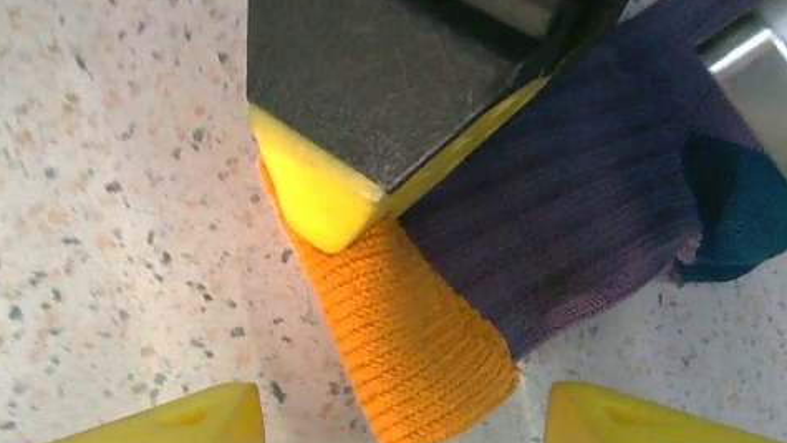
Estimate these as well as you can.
**Question:** Which way would a fan aimed from the dark purple ribbed fabric sock at x=570, y=208 at the thick orange cuff push the air, right or left as seen by the camera?
**Answer:** Left.

**Question:** Would choosing the thick orange cuff be an error if the request was for whichever of the thick orange cuff and the dark purple ribbed fabric sock at x=570, y=208 is further left in the image?
**Answer:** No.

